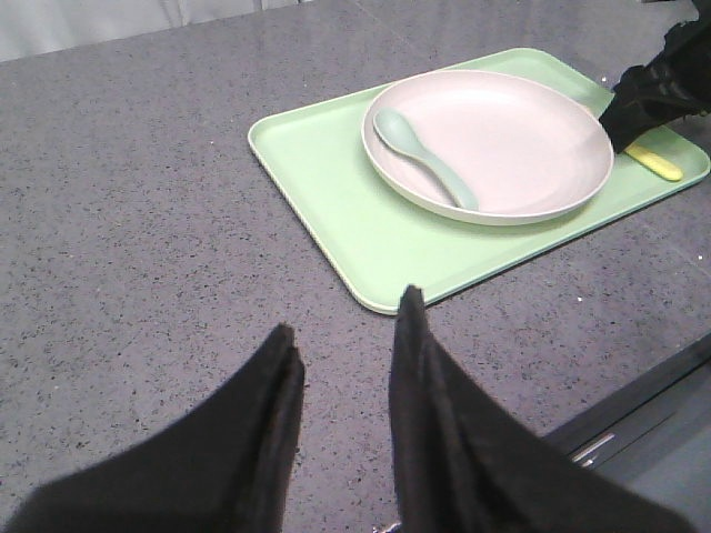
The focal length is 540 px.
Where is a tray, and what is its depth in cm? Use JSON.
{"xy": [381, 241], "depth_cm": 43.9}
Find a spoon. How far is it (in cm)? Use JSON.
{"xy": [393, 128], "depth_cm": 52.1}
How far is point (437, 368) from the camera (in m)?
0.10
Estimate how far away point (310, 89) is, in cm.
60.4
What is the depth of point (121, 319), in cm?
38.6
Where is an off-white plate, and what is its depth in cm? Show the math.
Pixel: (531, 152)
Endpoints: (362, 128), (612, 167)
Span in the image = sqrt((612 - 362)**2 + (167 - 128)**2) = 253 px
Physical span ~ 22.1 cm
Distance = focal length * physical span / span in the image = 540 * 22.1 / 253 = 47.2 cm
